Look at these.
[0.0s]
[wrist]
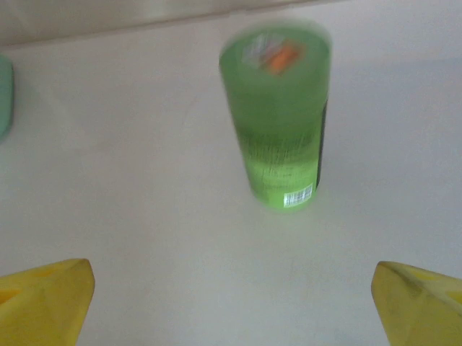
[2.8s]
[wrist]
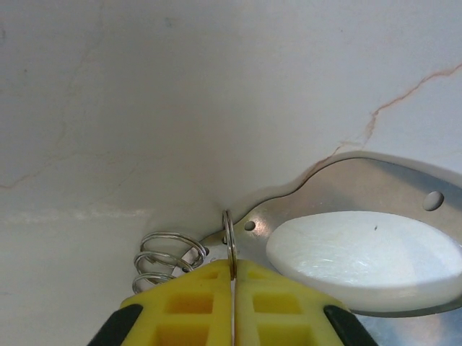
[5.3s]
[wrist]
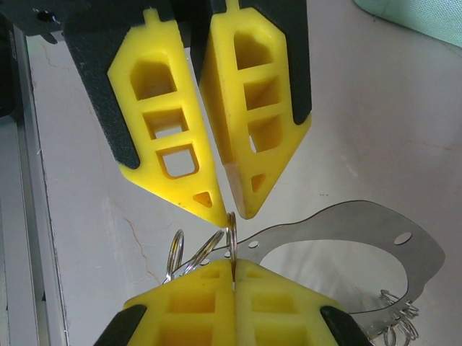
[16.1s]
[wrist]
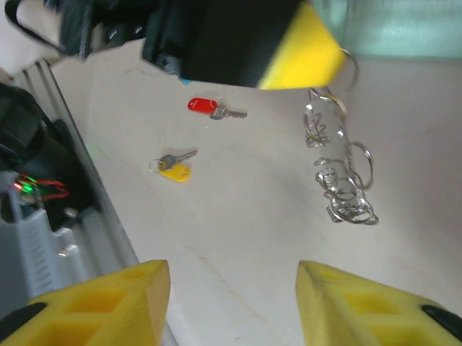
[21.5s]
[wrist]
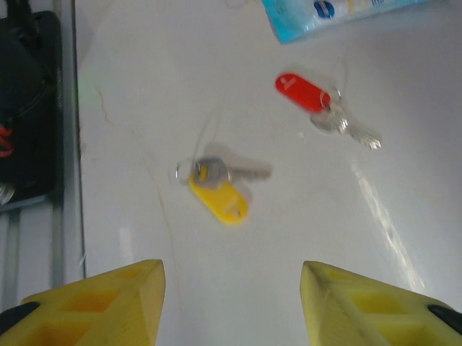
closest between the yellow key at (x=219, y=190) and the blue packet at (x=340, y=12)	The yellow key
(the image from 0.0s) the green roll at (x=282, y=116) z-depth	12.2 cm
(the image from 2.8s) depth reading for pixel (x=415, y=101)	9.5 cm
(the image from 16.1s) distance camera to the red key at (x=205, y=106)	40.9 cm
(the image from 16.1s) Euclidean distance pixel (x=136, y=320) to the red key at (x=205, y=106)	36.8 cm
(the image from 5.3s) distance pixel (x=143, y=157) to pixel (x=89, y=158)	21.6 cm
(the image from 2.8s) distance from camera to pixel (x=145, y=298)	6.7 cm
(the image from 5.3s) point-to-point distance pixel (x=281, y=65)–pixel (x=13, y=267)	26.9 cm
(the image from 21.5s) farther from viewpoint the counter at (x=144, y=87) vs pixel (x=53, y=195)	The counter at (x=144, y=87)
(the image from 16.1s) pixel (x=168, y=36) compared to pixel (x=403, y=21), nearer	Pixel (x=168, y=36)
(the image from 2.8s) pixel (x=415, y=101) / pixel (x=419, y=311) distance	11.4 cm
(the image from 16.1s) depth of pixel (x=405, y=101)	33.9 cm
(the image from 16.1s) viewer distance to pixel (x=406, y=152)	30.8 cm
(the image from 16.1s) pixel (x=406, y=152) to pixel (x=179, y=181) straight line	26.5 cm
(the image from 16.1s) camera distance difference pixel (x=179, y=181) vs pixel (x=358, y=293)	29.0 cm
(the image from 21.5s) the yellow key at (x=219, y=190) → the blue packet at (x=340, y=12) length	19.7 cm
